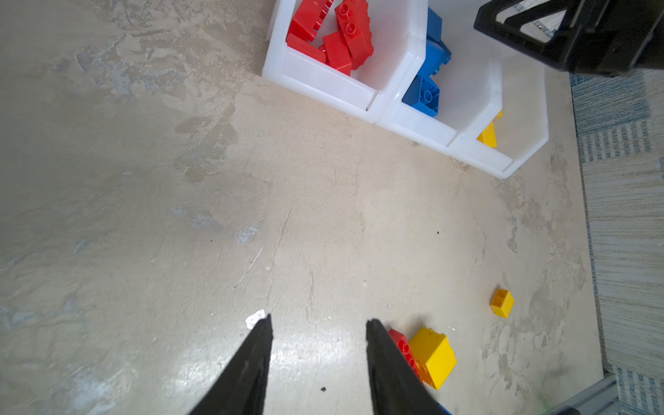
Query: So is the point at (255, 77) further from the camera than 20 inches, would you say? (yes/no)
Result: No.
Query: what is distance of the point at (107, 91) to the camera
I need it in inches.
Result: The camera is 6.7 inches from the point at (107, 91).
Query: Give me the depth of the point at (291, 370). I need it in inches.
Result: Estimated at 8.1 inches.
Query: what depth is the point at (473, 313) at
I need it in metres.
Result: Somewhere near 0.317 metres.
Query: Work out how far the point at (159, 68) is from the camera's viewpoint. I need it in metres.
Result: Its depth is about 0.188 metres.
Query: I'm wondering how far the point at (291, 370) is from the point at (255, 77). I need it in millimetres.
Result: I get 253 millimetres.
